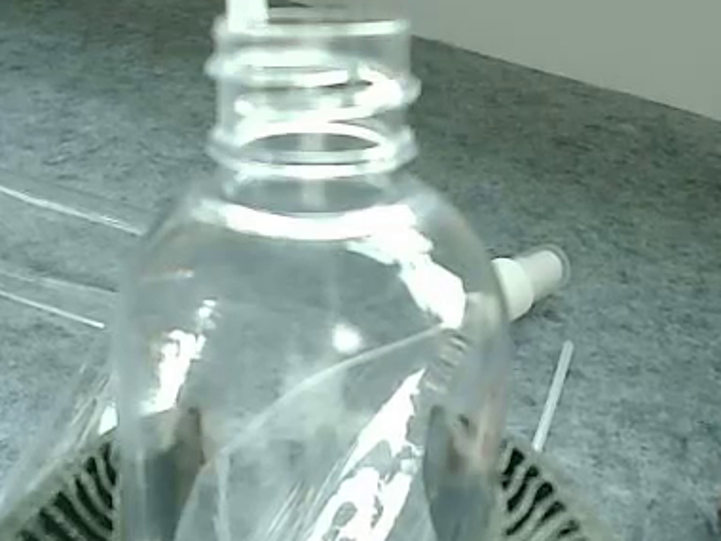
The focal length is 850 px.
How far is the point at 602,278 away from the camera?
334mm

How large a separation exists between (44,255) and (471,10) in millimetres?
272

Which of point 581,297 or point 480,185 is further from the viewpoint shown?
point 480,185

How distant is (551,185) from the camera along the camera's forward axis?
0.380 meters

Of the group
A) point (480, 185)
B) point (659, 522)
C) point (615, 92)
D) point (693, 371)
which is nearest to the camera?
point (659, 522)

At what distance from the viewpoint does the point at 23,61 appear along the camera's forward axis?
42.5cm

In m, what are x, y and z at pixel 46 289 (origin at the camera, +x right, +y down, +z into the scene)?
(-0.112, 0.007, 0.298)

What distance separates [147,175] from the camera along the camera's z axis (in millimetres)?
359

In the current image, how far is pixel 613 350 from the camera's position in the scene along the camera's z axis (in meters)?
0.303

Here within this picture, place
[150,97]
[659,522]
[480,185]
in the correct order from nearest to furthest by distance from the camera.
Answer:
[659,522]
[480,185]
[150,97]

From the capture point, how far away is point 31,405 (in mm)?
258

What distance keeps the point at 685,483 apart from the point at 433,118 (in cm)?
21.5

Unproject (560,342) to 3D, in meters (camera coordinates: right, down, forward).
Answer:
(0.069, 0.025, 0.303)

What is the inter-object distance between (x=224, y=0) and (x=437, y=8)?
0.417 ft

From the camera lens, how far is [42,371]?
269 mm

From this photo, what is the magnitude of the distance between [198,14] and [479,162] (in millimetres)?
202

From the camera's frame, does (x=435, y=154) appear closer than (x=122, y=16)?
Yes

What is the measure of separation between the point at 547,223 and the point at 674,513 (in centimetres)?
13.8

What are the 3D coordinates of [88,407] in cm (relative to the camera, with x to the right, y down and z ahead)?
(-8.4, 4.2, 25.9)

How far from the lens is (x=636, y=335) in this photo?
1.016 ft

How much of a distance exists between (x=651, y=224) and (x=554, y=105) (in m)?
0.101

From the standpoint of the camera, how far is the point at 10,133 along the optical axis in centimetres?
37.3
